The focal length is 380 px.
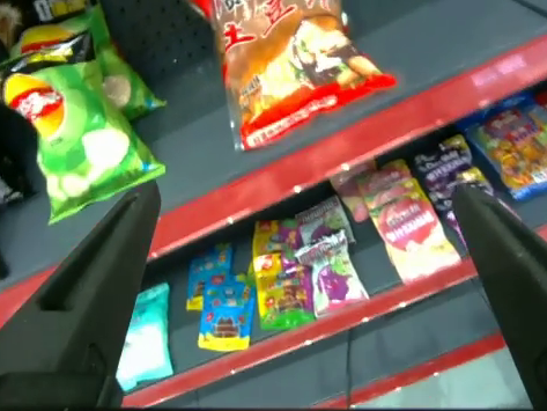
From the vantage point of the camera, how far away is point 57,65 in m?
0.435

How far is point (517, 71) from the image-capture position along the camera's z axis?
0.377 metres

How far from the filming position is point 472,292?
100.4 centimetres

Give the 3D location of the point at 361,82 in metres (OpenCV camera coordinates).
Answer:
(0.091, -0.126, 0.396)

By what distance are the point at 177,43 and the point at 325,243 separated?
0.442 metres

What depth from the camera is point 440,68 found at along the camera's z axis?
1.275ft

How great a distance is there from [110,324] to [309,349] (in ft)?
3.411

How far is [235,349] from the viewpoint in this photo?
2.412 feet

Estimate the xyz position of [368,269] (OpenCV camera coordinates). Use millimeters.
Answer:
(183, 124, 734)

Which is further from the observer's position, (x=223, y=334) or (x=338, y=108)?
(x=223, y=334)

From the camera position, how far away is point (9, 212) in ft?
1.786

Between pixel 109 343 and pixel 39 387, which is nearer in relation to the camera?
pixel 39 387

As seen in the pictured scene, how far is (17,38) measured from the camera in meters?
0.500

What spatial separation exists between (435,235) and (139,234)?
684 millimetres

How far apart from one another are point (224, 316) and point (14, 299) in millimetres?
390

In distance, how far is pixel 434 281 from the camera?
690 millimetres

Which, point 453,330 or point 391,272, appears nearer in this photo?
point 391,272
